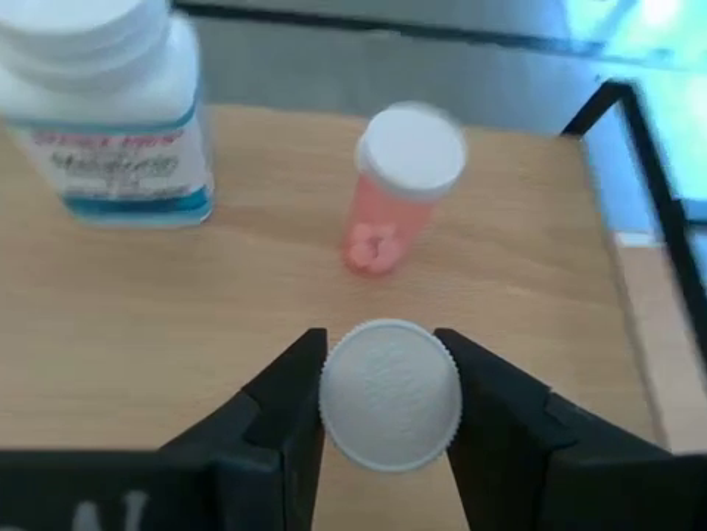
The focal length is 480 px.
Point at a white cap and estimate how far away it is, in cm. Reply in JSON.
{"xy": [389, 385], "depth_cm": 8.9}
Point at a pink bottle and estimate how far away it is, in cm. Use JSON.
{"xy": [411, 145], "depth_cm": 12.0}
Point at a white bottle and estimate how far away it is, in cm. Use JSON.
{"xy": [95, 61], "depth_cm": 10.8}
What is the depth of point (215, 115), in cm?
19.5
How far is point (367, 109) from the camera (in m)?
1.473
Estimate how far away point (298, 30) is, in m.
1.567
